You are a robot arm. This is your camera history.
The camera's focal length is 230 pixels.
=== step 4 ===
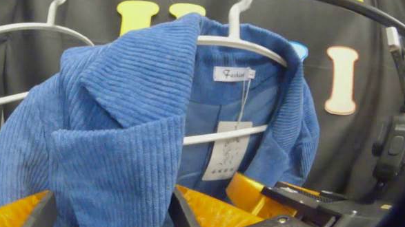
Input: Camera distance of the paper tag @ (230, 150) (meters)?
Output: 0.275 meters
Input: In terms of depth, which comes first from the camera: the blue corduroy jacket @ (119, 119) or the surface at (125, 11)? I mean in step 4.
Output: The blue corduroy jacket @ (119, 119)
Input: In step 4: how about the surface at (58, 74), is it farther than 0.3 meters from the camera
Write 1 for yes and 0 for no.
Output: 0
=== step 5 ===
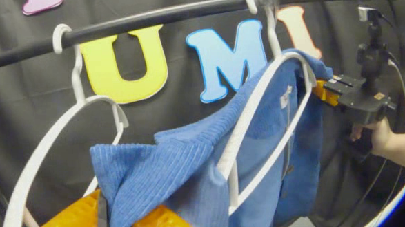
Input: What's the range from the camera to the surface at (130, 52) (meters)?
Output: 0.722 meters
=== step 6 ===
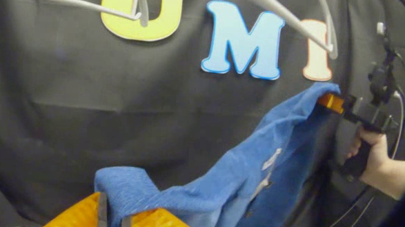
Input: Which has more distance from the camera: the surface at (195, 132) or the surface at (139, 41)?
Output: The surface at (195, 132)
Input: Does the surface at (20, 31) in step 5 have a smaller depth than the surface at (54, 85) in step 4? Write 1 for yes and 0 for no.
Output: 0
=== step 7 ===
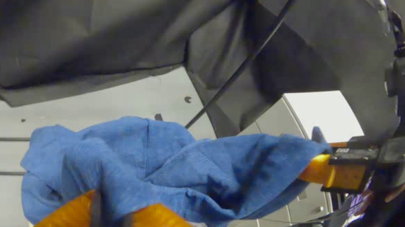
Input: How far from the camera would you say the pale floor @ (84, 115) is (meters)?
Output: 0.860 meters
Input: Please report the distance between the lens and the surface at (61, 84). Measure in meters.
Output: 0.828 meters
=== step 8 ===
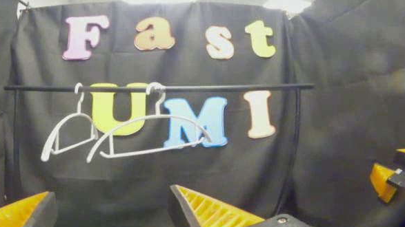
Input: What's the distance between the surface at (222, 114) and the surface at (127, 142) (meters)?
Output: 0.540 meters
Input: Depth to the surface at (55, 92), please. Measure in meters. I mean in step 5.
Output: 0.613 meters
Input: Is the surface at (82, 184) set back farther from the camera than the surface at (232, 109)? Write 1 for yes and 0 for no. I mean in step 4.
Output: 0
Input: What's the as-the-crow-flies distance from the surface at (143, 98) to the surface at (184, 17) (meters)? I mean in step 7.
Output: 0.492 meters
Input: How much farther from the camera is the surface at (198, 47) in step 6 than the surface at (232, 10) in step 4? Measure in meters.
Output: 0.542 meters
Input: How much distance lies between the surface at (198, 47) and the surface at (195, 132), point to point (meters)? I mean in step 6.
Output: 0.344 meters
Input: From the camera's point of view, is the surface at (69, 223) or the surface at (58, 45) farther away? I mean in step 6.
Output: The surface at (58, 45)
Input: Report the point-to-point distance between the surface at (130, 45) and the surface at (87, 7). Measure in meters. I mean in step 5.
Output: 0.235 meters
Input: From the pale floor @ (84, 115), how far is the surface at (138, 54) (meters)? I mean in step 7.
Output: 0.419 meters
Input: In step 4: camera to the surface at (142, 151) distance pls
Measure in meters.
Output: 0.117 meters
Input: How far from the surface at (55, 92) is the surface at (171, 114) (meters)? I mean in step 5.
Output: 0.427 meters
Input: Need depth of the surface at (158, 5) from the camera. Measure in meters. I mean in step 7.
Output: 0.801 meters
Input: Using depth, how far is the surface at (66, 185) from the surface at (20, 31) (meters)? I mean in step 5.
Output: 0.703 meters
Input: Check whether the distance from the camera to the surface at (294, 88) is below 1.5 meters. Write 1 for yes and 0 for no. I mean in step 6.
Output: 1
